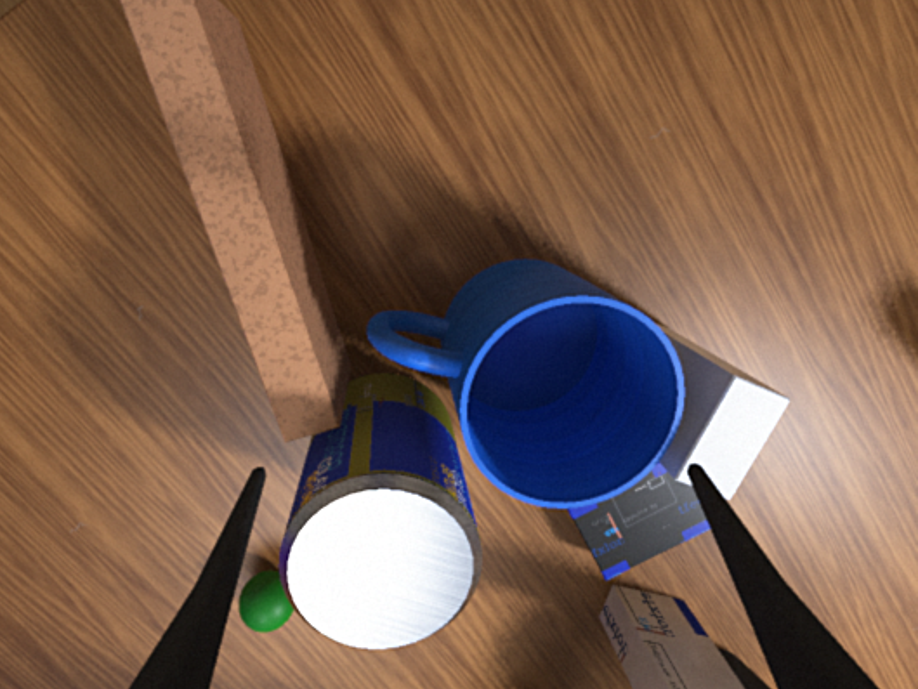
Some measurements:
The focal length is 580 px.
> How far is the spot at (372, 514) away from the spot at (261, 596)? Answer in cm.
14.6
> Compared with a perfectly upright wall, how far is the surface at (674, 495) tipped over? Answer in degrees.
90
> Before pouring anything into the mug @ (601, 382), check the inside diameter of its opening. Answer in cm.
8.1
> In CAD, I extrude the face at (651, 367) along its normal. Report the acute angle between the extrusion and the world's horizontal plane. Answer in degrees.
0
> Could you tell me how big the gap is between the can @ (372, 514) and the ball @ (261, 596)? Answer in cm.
5.8
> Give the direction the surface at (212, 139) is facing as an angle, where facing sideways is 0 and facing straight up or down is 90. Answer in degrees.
90
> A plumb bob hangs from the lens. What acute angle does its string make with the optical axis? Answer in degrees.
19
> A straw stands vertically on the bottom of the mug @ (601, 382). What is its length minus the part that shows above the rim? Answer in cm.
8.7
